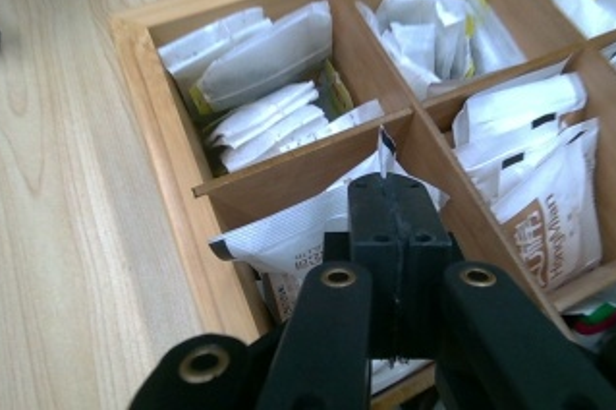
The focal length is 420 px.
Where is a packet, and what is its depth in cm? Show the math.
Location: (277, 57)
Endpoints: (206, 100), (331, 23)
Span in pixels = √((331 - 206)² + (100 - 23)²) = 147 px
Real span ≈ 5.6 cm
Distance = focal length × real span / span in pixels = 420 × 5.6 / 147 = 16.0 cm
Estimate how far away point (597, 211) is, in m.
0.165
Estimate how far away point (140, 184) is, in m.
0.199
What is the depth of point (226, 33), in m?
0.147
